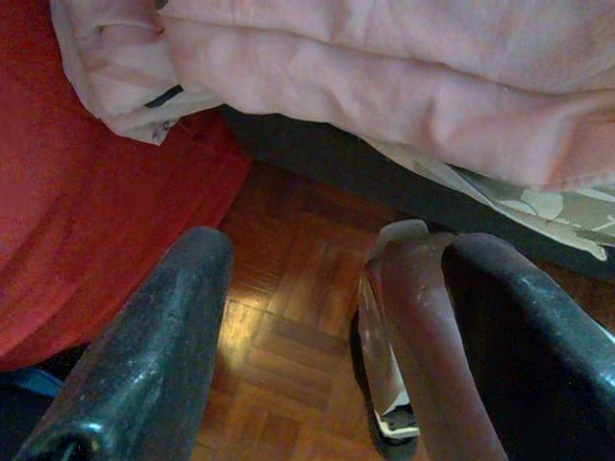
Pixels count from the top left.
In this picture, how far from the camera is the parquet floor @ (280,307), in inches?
approximately 22.4 in
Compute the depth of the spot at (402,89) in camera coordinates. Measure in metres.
approximately 0.162 m
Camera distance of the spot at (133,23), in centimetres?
approximately 21.5 cm
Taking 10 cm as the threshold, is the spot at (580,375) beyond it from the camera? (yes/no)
no
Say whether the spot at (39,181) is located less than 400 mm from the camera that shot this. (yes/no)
yes
